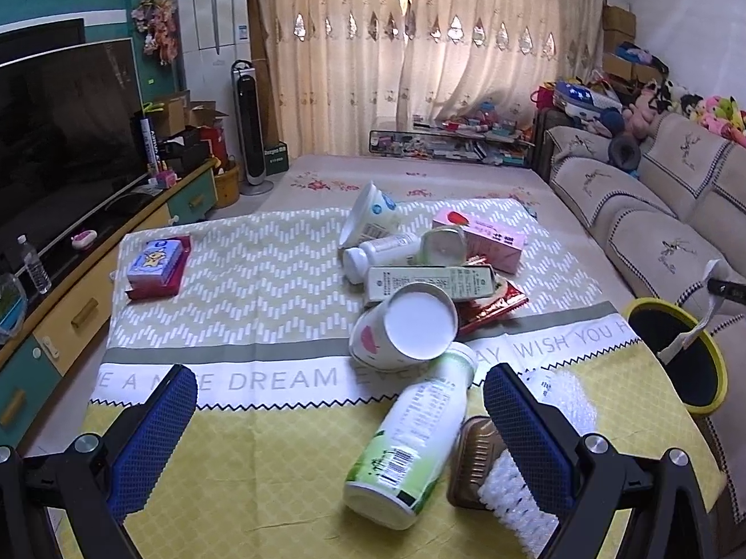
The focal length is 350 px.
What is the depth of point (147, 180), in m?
1.721
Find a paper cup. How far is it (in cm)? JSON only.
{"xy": [404, 331], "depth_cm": 22.7}
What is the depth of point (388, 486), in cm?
16.3
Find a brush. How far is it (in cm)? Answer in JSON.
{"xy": [504, 497], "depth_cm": 15.1}
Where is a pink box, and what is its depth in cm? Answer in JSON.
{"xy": [487, 234], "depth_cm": 40.6}
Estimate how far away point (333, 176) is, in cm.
215.2
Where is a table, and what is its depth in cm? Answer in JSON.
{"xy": [224, 497], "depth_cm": 20.3}
